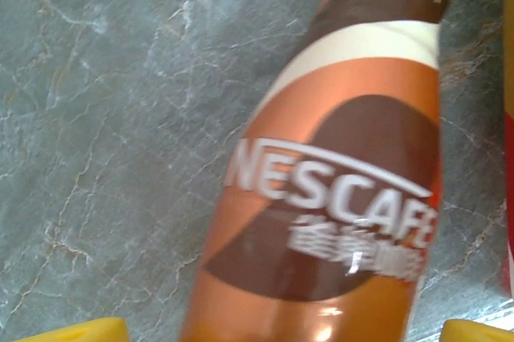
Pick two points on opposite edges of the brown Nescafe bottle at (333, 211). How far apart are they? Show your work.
Real span ≈ 4.7 cm
Edge pixels: (225, 181), (431, 238)
Span in pixels = √((431 − 225)² + (238 − 181)²) = 214 px
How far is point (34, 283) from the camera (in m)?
0.140
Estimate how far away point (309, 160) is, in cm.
7.2
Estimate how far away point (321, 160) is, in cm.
7.1
